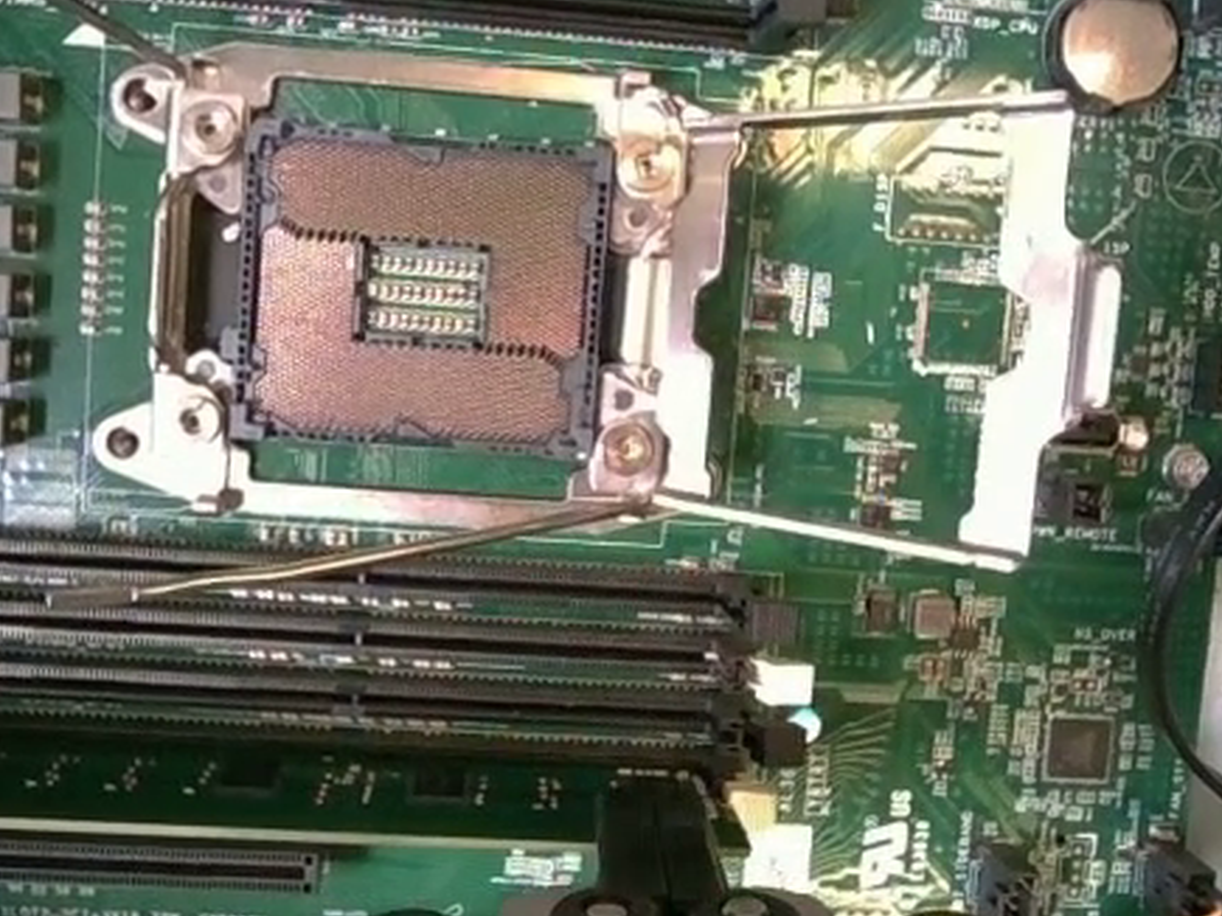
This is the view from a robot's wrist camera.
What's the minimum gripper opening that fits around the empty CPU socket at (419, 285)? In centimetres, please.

I'd estimate 5.8 cm.

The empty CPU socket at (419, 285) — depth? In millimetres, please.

182 mm.

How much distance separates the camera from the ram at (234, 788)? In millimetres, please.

Depth: 168 mm.

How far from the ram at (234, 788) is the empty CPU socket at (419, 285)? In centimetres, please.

Close to 8.4 cm.

